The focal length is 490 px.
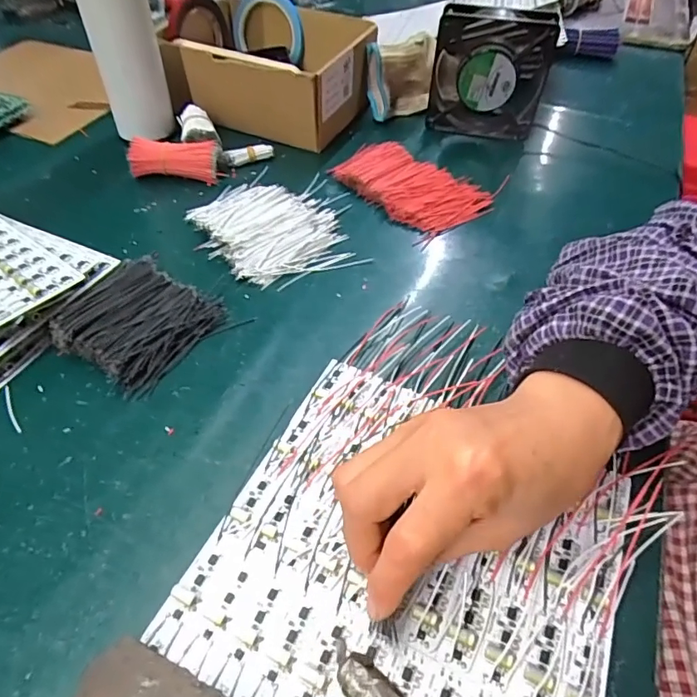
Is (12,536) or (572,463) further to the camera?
(12,536)

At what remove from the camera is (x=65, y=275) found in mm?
350

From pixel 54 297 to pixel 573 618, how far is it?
1.220 feet

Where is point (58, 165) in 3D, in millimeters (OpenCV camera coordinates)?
(-310, -195, 518)

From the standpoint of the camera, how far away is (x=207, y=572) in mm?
248

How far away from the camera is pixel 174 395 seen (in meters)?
0.327

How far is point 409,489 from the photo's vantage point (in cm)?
21.2

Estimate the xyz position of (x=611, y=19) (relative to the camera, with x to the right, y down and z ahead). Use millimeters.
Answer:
(467, -586, 885)

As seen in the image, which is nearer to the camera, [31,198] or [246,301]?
[246,301]

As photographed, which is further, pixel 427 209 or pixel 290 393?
pixel 427 209

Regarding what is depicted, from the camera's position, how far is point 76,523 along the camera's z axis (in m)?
0.265

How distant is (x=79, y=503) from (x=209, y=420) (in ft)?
0.277

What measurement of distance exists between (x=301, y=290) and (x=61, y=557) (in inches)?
9.48

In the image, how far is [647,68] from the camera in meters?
0.729

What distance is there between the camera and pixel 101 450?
0.972ft

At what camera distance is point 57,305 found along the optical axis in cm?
35.3

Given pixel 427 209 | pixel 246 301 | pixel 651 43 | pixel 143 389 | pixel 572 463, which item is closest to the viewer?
pixel 572 463

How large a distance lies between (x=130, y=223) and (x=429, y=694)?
436 millimetres

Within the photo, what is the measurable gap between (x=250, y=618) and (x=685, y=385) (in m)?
0.248

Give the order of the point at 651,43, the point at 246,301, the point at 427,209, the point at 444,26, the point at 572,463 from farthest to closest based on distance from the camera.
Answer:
the point at 651,43 > the point at 444,26 > the point at 427,209 > the point at 246,301 > the point at 572,463

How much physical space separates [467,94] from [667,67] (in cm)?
42.4

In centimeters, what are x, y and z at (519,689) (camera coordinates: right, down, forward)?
(7.6, 15.2, 22.2)

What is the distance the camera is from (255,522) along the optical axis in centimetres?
26.5
